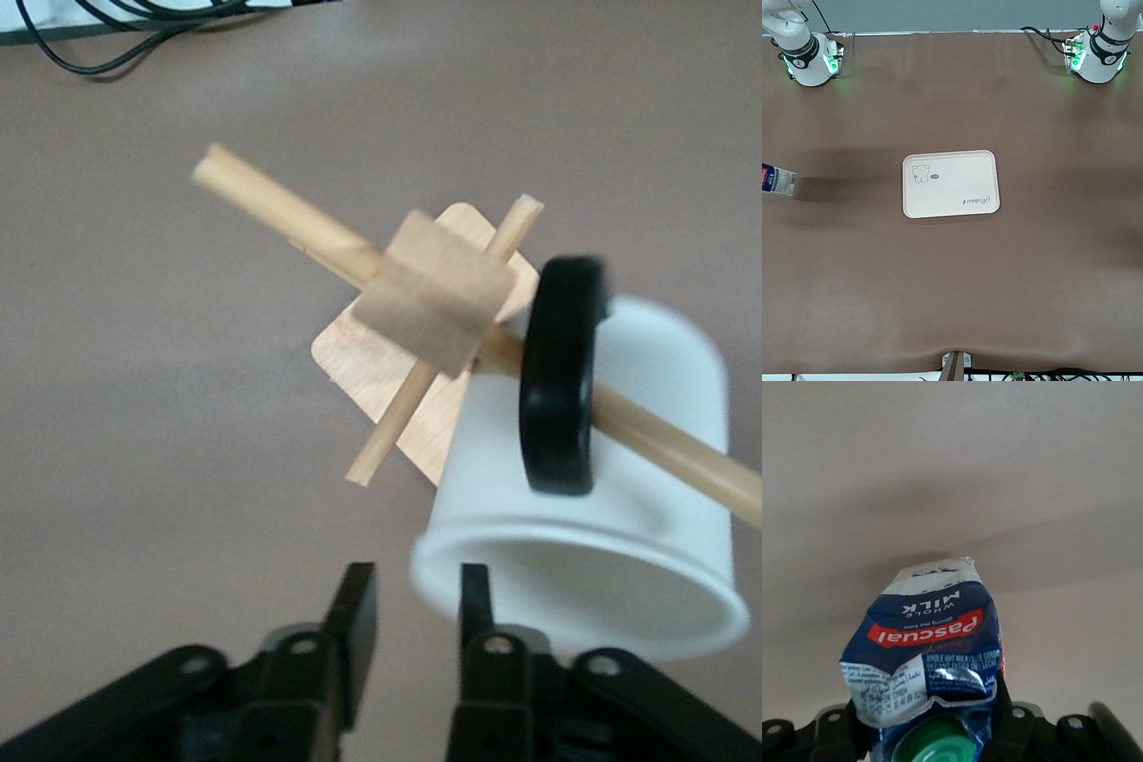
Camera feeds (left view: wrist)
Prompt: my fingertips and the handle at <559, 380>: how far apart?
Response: 3.1 inches

